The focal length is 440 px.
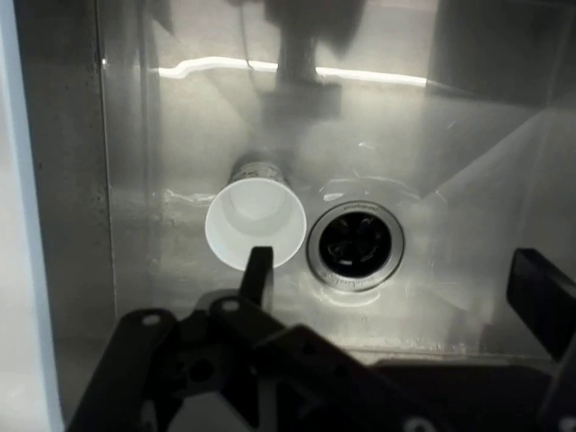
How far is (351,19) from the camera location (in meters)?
0.438

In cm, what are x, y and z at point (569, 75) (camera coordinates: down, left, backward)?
(-15.1, -30.2, -46.0)

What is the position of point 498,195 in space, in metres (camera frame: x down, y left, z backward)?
(-0.024, -0.248, -0.507)

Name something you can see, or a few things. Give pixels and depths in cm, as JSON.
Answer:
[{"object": "sink", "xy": [207, 128], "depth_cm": 47.1}, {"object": "drain", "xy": [355, 244], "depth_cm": 52.7}]

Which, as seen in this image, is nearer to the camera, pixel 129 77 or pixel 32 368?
pixel 32 368

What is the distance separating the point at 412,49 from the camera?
44.9 cm

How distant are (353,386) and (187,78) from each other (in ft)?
1.395

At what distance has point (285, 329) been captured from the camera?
0.323 ft

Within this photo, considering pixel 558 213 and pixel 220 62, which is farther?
pixel 558 213

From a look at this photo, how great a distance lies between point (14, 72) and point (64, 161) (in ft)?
0.318

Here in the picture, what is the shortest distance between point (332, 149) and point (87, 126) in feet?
0.810

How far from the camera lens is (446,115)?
0.473 meters

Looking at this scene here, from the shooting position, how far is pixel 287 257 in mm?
402

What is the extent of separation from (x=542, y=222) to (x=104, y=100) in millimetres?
512

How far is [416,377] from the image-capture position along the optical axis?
3.57 inches

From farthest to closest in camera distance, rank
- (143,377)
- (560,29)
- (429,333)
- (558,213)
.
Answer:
(429,333), (558,213), (560,29), (143,377)

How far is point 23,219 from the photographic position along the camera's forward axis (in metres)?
0.322

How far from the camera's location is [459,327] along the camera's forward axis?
22.28 inches
